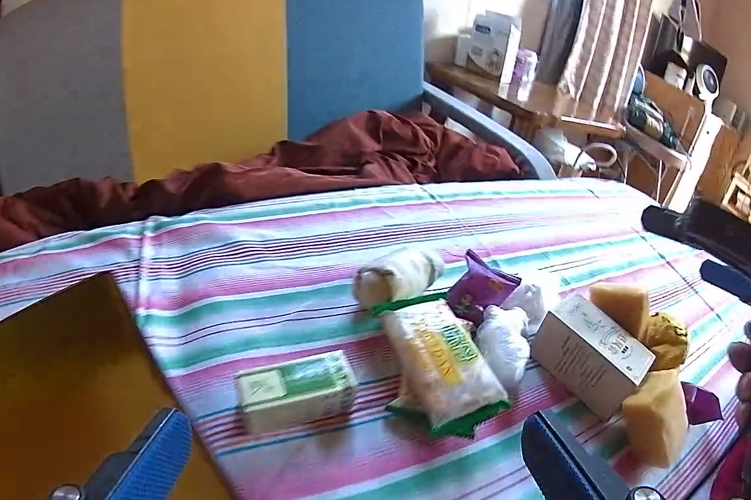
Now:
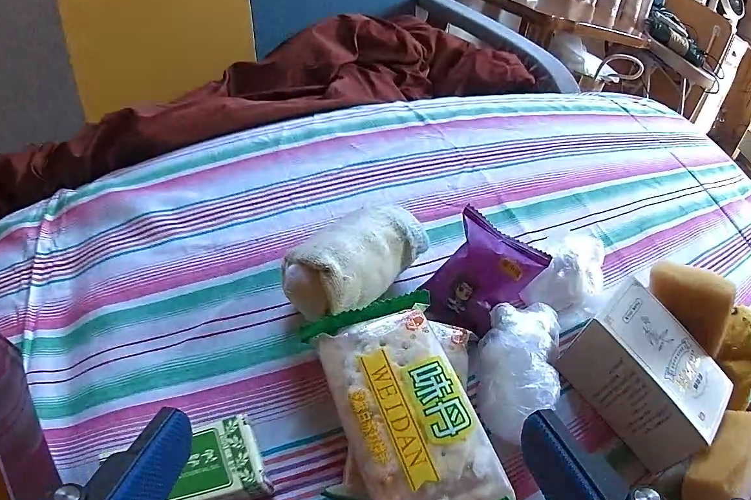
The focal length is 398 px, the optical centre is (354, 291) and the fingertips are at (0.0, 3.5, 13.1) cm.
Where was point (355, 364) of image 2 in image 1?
[407, 325]
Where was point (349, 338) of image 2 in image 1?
[403, 312]
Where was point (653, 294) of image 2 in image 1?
[591, 302]
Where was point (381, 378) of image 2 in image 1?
[424, 331]
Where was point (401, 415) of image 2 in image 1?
[437, 349]
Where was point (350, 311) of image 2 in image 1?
[402, 300]
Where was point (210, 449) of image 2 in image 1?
[321, 368]
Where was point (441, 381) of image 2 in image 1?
[459, 334]
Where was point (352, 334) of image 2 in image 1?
[405, 310]
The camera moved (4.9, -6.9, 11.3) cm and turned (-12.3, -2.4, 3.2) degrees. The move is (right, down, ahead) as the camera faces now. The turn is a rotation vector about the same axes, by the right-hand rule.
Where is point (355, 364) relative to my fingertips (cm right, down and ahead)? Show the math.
Same point in image 1: (407, 325)
Lens distortion: small
With the camera's turn undone = (407, 325) rotated by (12.3, 2.4, -3.2) degrees = (424, 236)
Parallax in y = 236 - 364 = -128 px
Pixels from centre = 236 - 291 = -55 px
Depth = (focal length * move down - pixels from centre * move ahead) / parallax = (398 * (-6.9) - (-55) * 11.3) / (-128) = (-2746.2 - (-621.5)) / (-128) = -2124.7 / (-128) = 16.6 cm
Right of the camera = (x - centre x) * depth / focal length = (355 - 354) * 16.6 / 398 = 0.0 cm
Down from the camera = (y - centre y) * depth / focal length = (364 - 291) * 16.6 / 398 = 3.0 cm
Offset = (right, down, depth) - fingertips = (0.0, 3.0, 16.6) - (0.0, 3.5, 13.1) = (0.0, -0.5, 3.5) cm
Between the fingers? no
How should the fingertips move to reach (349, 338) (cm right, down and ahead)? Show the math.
Same point in image 1: (403, 312)
Lens distortion: small
With the camera's turn undone = (403, 312) rotated by (12.3, 2.4, -3.2) degrees = (420, 223)
Parallax in y = 223 - 338 = -115 px
Pixels from centre = 223 - 291 = -68 px
Depth = (focal length * move down - pixels from centre * move ahead) / parallax = (398 * (-6.9) - (-68) * 11.3) / (-115) = (-2746.2 - (-768.4)) / (-115) = -1977.8 / (-115) = 17.2 cm
Right of the camera = (x - centre x) * depth / focal length = (349 - 354) * 17.2 / 398 = -0.2 cm
Down from the camera = (y - centre y) * depth / focal length = (338 - 291) * 17.2 / 398 = 2.0 cm
Offset = (right, down, depth) - fingertips = (-0.2, 2.0, 17.2) - (0.0, 3.5, 13.1) = (-0.2, -1.5, 4.1) cm
Between the fingers? no
